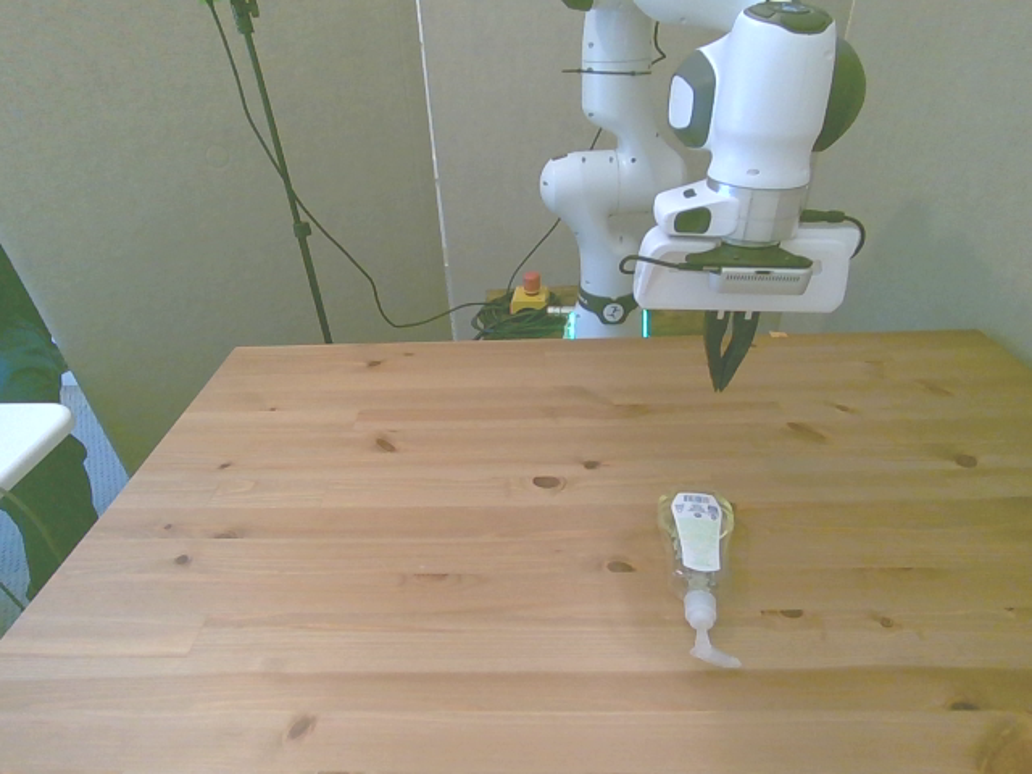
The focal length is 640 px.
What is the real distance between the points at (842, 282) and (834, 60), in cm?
19.5
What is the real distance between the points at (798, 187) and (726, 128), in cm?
8.0
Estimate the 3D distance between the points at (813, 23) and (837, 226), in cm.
17.8
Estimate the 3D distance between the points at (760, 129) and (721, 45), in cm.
9.5
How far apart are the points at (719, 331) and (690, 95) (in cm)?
22.0
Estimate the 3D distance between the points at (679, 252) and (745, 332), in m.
0.115
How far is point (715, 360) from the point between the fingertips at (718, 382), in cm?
3.7
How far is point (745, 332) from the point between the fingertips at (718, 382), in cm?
6.8
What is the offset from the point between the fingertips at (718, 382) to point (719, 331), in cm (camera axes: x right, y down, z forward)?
-1.2, -5.1, -4.4
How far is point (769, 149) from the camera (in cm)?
51.9
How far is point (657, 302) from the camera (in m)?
0.620
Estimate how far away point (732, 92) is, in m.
0.517
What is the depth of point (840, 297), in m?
0.605
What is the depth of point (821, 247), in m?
0.581
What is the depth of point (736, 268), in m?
0.600
